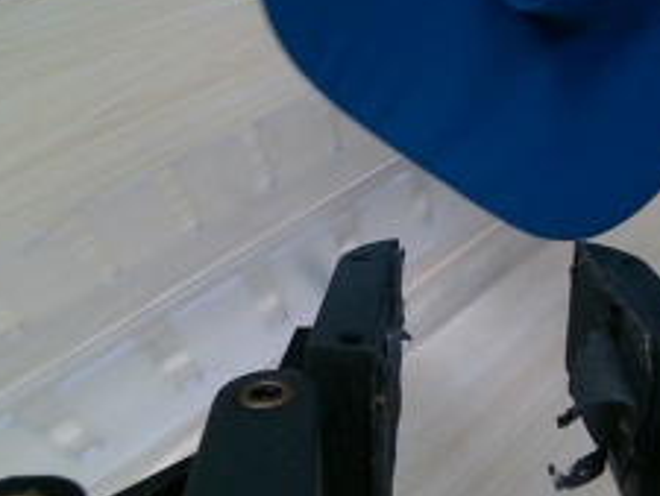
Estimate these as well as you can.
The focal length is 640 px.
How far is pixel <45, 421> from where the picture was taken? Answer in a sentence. Relative to the camera, pixel <45, 421> sits at a depth of 20.7 centimeters.
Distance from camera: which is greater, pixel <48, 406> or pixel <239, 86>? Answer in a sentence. Given pixel <48, 406> and pixel <239, 86>, the farther one from the lens is pixel <239, 86>.
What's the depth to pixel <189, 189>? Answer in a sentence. The camera depth at pixel <189, 189> is 27.6 centimeters.
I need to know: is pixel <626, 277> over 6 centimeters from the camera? Yes.
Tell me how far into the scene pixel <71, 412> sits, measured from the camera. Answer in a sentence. From where the picture was taken, pixel <71, 412> is about 21.2 centimeters away.
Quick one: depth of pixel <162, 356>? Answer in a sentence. From where the picture was taken, pixel <162, 356> is about 22.3 centimeters away.
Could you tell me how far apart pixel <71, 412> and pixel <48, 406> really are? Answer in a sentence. Measured point to point, pixel <71, 412> and pixel <48, 406> are 1.0 centimeters apart.
